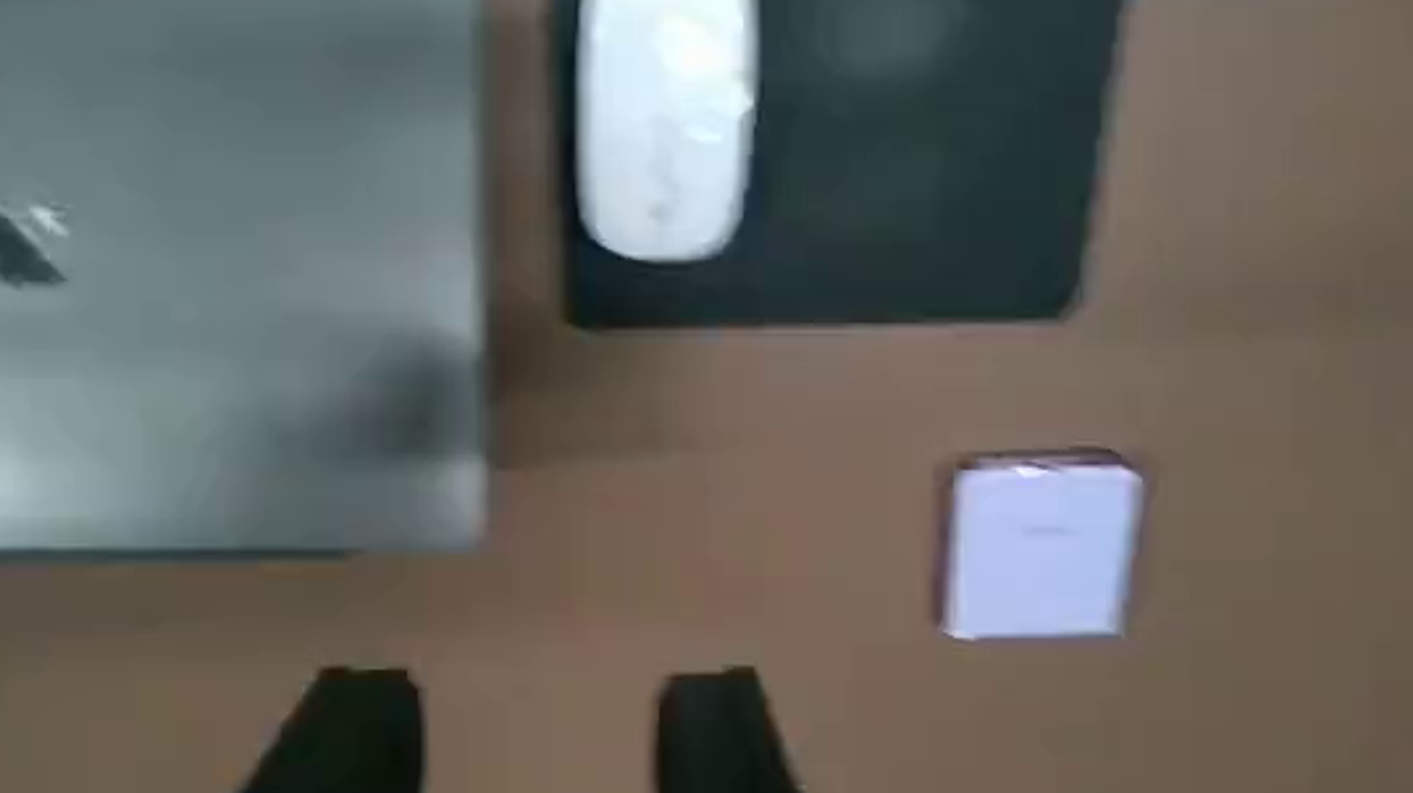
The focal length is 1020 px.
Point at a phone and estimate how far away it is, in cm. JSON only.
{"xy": [1036, 544], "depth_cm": 43.4}
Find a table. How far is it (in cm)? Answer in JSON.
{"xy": [752, 466], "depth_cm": 43.8}
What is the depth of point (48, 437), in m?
0.345
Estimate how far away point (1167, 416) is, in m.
0.425
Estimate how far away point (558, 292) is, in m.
0.409
